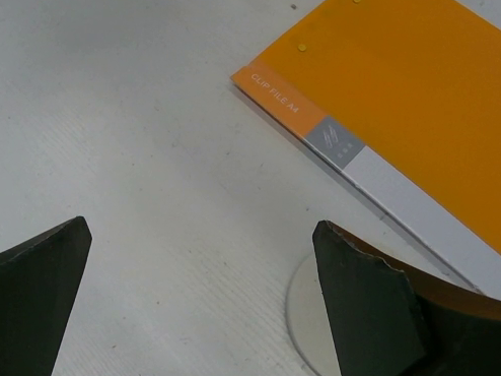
Would a rightward sideways sweep of the gripper, in the camera's view, be the direction that could clip the orange notebook? yes
In an unmirrored copy of the camera image, which side of the orange notebook would the white disc appear on: right or left? left
With the picture turned half a revolution, where would the white disc lie relative to the gripper, left or right? left
